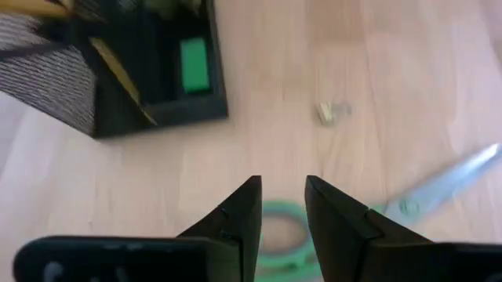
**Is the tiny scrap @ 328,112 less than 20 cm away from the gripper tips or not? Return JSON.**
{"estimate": true}

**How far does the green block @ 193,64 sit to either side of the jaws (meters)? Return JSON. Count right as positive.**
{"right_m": -0.057}

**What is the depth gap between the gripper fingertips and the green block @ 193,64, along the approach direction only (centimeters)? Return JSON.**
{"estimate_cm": 11.1}

